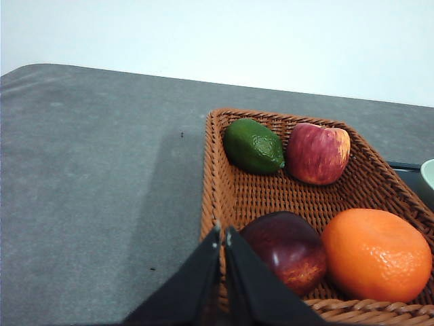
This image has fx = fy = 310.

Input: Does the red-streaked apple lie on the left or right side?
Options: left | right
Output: right
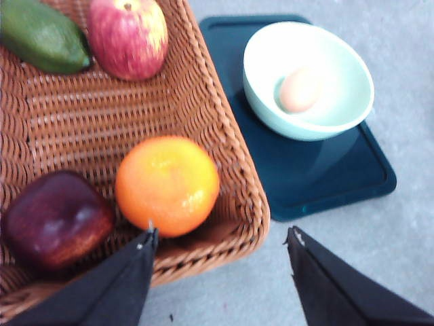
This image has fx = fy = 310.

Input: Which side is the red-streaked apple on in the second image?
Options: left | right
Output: left
